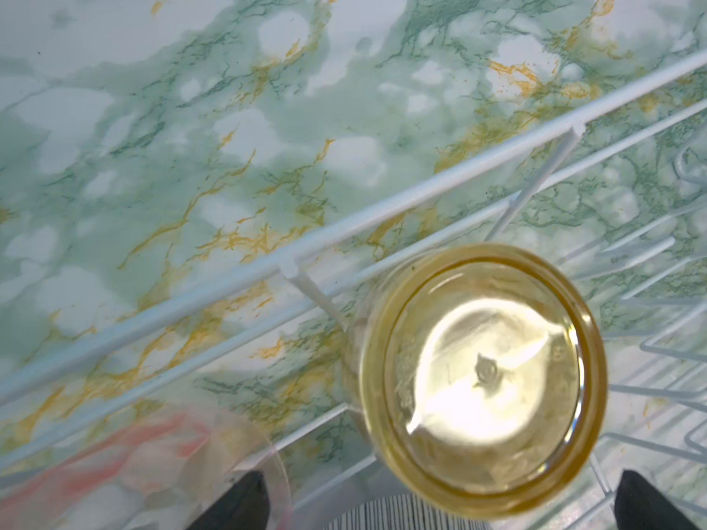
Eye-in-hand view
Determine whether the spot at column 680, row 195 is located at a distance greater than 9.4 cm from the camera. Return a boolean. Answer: True
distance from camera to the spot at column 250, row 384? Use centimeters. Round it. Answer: ~20 cm
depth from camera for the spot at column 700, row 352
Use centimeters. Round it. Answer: ~20 cm
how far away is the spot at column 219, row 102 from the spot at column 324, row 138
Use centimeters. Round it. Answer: ~6 cm
